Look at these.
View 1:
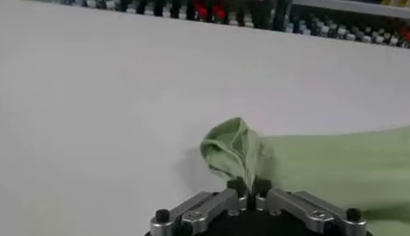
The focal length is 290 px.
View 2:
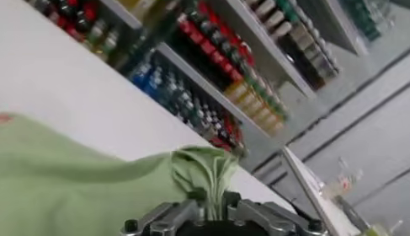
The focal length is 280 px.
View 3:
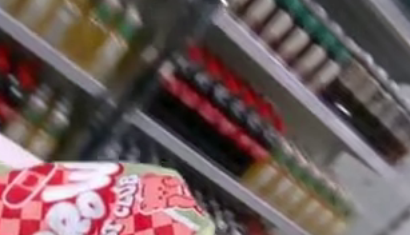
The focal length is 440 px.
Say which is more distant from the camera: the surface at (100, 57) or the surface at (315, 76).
The surface at (315, 76).
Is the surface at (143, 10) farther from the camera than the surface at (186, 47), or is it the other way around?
The surface at (143, 10).
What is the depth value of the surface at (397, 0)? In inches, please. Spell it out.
Fifty-seven inches.
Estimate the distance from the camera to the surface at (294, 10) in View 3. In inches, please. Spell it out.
Fifty-two inches.
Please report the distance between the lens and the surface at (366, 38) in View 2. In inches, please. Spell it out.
Sixty inches.
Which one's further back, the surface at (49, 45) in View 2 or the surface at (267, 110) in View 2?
The surface at (267, 110) in View 2.
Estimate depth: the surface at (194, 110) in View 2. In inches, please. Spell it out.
Fifty-eight inches.
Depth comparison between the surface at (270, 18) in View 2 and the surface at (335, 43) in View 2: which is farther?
The surface at (335, 43) in View 2.
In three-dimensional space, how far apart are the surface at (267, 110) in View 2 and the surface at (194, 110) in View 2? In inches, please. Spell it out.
Sixteen inches.
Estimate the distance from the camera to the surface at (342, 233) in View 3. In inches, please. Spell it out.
Sixty-two inches.
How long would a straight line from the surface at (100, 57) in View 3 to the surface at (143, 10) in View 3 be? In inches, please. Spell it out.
Ten inches.
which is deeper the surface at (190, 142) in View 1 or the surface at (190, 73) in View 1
The surface at (190, 73) in View 1.
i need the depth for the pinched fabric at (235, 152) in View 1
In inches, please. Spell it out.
Ten inches.
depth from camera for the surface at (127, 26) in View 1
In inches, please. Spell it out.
Nineteen inches.
